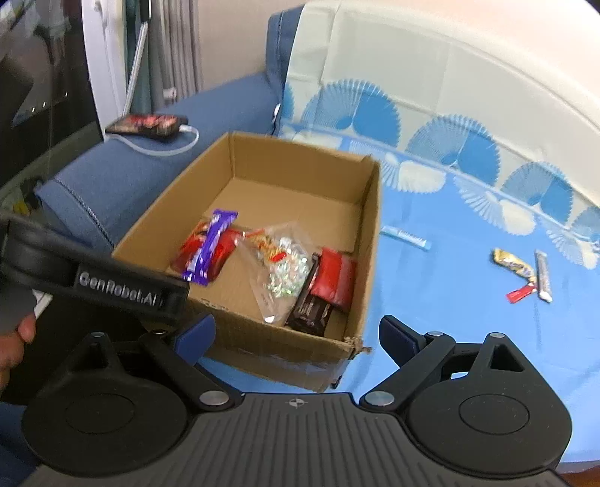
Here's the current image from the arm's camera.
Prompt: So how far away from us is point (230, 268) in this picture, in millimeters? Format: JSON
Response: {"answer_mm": 404}

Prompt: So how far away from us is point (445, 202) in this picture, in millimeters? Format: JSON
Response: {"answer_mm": 601}

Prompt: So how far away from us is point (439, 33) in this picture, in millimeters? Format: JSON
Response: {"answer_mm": 483}

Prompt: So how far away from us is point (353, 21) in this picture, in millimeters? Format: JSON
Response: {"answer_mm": 543}

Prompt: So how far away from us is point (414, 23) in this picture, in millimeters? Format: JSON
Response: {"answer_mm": 494}

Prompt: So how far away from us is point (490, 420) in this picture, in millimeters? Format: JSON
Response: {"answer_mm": 41}

